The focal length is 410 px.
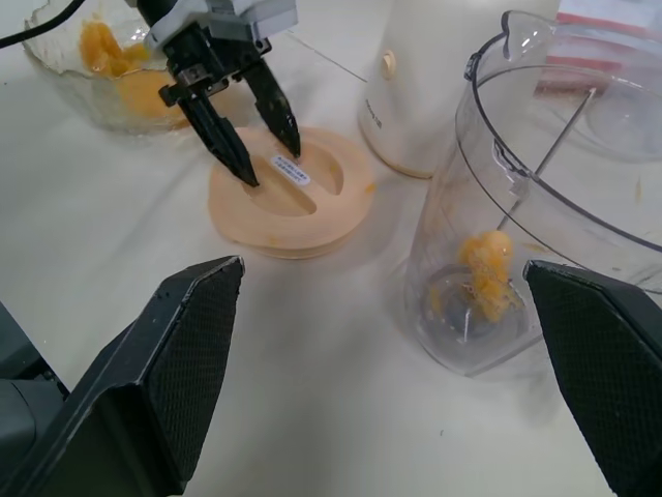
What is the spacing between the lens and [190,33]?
245 mm

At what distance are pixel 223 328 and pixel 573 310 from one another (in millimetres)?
71

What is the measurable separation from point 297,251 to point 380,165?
119 millimetres

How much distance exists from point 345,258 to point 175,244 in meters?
0.126

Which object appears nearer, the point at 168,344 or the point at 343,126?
the point at 168,344

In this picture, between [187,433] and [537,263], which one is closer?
[187,433]

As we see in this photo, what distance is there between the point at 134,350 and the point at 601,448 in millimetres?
80

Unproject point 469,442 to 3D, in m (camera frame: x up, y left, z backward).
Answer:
(-0.118, -0.086, -0.248)

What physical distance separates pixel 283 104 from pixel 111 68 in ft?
0.573

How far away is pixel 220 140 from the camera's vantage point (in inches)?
11.91

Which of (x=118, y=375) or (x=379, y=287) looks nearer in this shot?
(x=118, y=375)

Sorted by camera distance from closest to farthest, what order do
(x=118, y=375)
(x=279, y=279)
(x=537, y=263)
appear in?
1. (x=118, y=375)
2. (x=537, y=263)
3. (x=279, y=279)

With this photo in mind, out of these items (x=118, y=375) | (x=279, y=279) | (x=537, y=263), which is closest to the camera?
(x=118, y=375)

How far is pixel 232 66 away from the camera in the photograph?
10.85 inches

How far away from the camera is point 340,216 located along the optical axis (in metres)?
0.323

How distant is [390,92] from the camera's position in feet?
1.006

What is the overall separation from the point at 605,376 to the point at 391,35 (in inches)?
10.62

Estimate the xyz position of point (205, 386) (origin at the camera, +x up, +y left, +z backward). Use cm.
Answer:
(-2.5, 2.2, -7.4)

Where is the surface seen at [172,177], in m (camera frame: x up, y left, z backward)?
(0.058, 0.126, -0.332)

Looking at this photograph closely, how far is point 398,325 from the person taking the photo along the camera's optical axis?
0.934 ft

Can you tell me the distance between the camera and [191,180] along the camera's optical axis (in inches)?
13.06

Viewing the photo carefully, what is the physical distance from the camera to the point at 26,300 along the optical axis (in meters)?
0.265

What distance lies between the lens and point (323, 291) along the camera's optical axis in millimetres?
293
